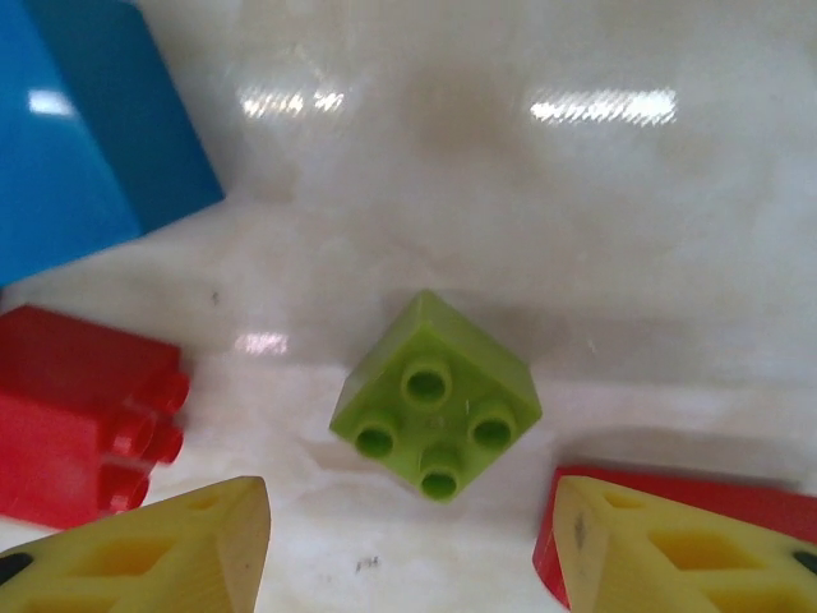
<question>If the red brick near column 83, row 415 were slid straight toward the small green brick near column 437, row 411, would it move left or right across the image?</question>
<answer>right</answer>
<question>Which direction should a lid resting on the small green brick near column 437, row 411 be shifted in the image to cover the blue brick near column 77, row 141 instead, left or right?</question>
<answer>left</answer>
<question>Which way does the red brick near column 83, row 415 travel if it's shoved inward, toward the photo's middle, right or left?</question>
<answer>right</answer>
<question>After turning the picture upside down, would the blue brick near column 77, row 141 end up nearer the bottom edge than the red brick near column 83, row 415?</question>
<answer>yes</answer>
